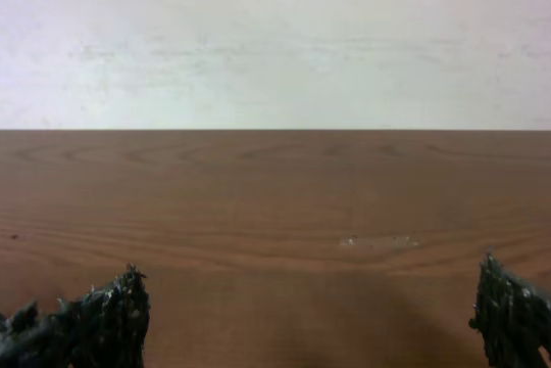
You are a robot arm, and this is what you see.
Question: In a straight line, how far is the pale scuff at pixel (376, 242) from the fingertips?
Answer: 265 mm.

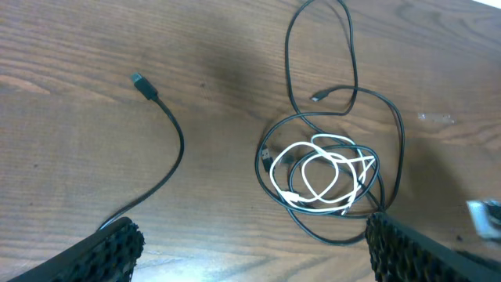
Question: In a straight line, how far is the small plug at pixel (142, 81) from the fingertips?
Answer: 288 mm.

